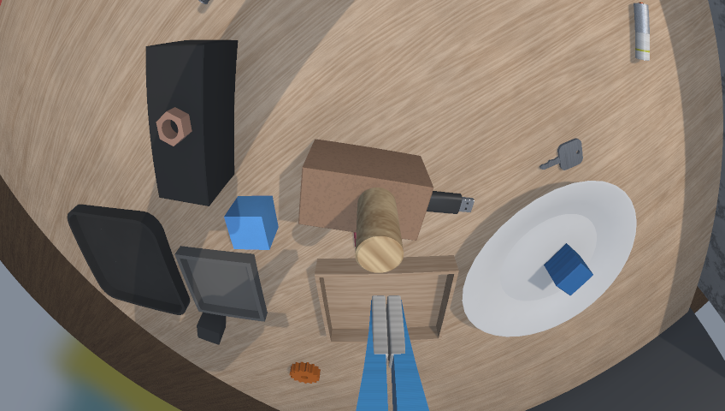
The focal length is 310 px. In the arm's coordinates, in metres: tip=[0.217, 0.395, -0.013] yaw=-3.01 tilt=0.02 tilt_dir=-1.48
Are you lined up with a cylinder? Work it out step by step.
Cylinder: at (378, 231)
Spot straight below the gripper: (383, 260)
Gap right in the image: about -0.002 m
Gap up in the image: about 0.013 m
Image right, in the arm's axes = (cos(yaw), sin(yaw)) = (cos(-3.01), sin(-3.01)) = (-0.991, -0.131)
Image up, in the arm's axes = (-sin(yaw), cos(yaw)) = (0.131, -0.991)
Move = gap right * image right + gap up * image up = -0.002 * (-0.991, -0.131) + 0.013 * (0.131, -0.991) = (0.004, -0.013) m
Goal = tip + move = (0.217, 0.395) + (0.004, -0.013) = (0.221, 0.382) m
Distance to move = sqrt(0.004^2 + (-0.013)^2) = 0.014 m
Lined up (within 0.02 m)? 0.014 < 0.02, so yes
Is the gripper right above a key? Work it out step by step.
Key: at (567, 155)
Spot straight below the gripper: (383, 260)
Gap right in the image: about 0.166 m
Gap up in the image: about 0.023 m
Image right, in the arm's axes = (cos(yaw), sin(yaw)) = (cos(-3.01), sin(-3.01)) = (-0.991, -0.131)
Image up, in the arm's axes = (-sin(yaw), cos(yaw)) = (0.131, -0.991)
Move = gap right * image right + gap up * image up = 0.166 * (-0.991, -0.131) + 0.023 * (0.131, -0.991) = (-0.161, -0.045) m
Goal = tip + move = (0.217, 0.395) + (-0.161, -0.045) = (0.056, 0.350) m
Distance to move = sqrt((-0.161)^2 + (-0.045)^2) = 0.167 m
Lined up (within 0.02 m)? 0.167 >= 0.02, so no
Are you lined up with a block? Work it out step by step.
Block: at (252, 223)
Spot straight below the gripper: (383, 260)
Gap right in the image: about -0.095 m
Gap up in the image: about -0.030 m, after correcting for the viewing angle (in raw pixels, the point is above the landing spot)
Image right, in the arm's axes = (cos(yaw), sin(yaw)) = (cos(-3.01), sin(-3.01)) = (-0.991, -0.131)
Image up, in the arm's axes = (-sin(yaw), cos(yaw)) = (0.131, -0.991)
Move = gap right * image right + gap up * image up = -0.095 * (-0.991, -0.131) + (-0.030) * (0.131, -0.991) = (0.090, 0.042) m
Goal = tip + move = (0.217, 0.395) + (0.090, 0.042) = (0.307, 0.437) m
Distance to move = sqrt(0.090^2 + 0.042^2) = 0.099 m
Lined up (within 0.02 m)? 0.099 >= 0.02, so no
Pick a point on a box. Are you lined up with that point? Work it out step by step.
Box: at (355, 175)
Spot straight below the gripper: (383, 260)
Gap right in the image: about -0.014 m
Gap up in the image: about 0.020 m
Image right, in the arm's axes = (cos(yaw), sin(yaw)) = (cos(-3.01), sin(-3.01)) = (-0.991, -0.131)
Image up, in the arm's axes = (-sin(yaw), cos(yaw)) = (0.131, -0.991)
Move = gap right * image right + gap up * image up = -0.014 * (-0.991, -0.131) + 0.020 * (0.131, -0.991) = (0.016, -0.018) m
Goal = tip + move = (0.217, 0.395) + (0.016, -0.018) = (0.233, 0.377) m
Distance to move = sqrt(0.016^2 + (-0.018)^2) = 0.024 m
Lined up (within 0.02 m)? 0.024 >= 0.02, so no
